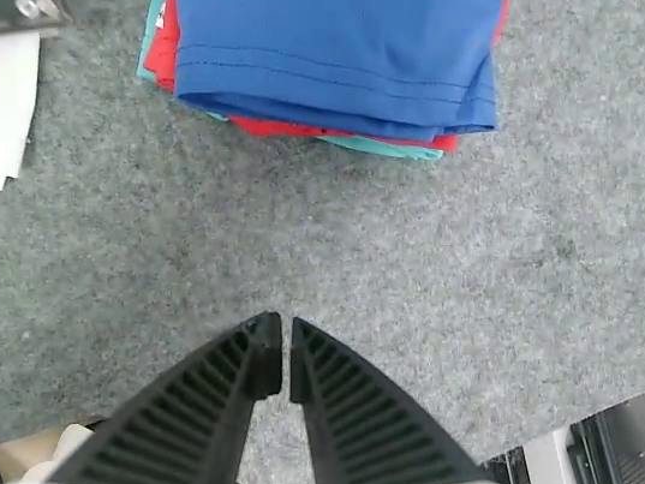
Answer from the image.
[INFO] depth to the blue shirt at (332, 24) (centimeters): 21
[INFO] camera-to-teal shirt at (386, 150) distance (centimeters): 27
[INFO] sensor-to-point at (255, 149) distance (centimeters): 26
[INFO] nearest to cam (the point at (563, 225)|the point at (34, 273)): point at (34, 273)
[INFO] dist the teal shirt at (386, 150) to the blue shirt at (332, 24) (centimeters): 8
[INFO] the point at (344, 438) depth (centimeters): 9
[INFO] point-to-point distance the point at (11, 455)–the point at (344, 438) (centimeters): 21
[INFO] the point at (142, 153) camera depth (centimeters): 25
